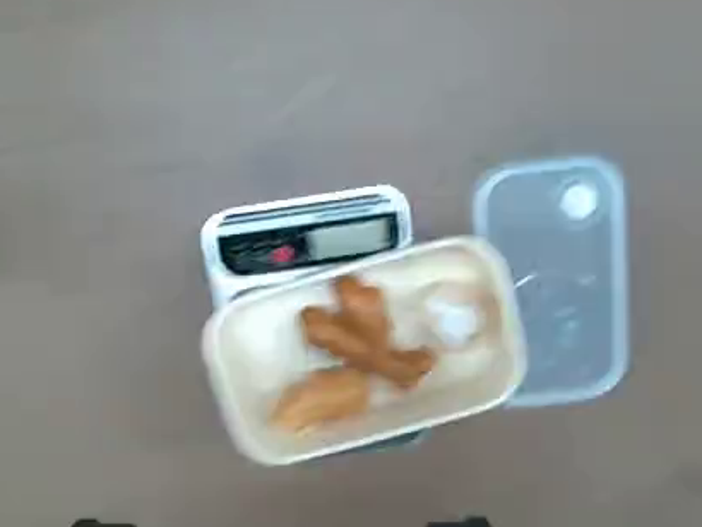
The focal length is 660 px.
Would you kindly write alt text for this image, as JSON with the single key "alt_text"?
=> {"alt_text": "A blurry overhead view of a cream container holding brown pieces and a whitish item, resting partly over a white digital scale, with a clear plastic lid or container beside it on a grey-brown surface."}
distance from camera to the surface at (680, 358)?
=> 0.536 meters
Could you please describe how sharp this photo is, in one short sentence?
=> The photo is quite blurry, with soft edges and little fine detail.
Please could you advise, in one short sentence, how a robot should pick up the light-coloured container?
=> Grip it securely by the rim and lift it slowly while keeping it level, so the contents don't spill.
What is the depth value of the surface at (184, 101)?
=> 0.490 meters
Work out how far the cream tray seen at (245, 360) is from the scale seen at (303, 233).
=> 0.102 meters
